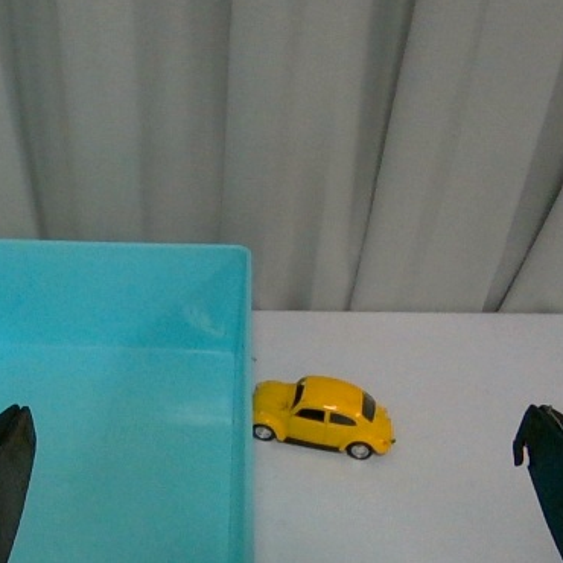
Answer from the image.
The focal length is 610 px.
How far are you from the toy near x=321, y=411? Measure from the fingertips. -> Around 33.1 cm to the toy near x=321, y=411.
How far are you from the turquoise plastic bin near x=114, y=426? Measure from the fingertips. -> Around 36.7 cm to the turquoise plastic bin.
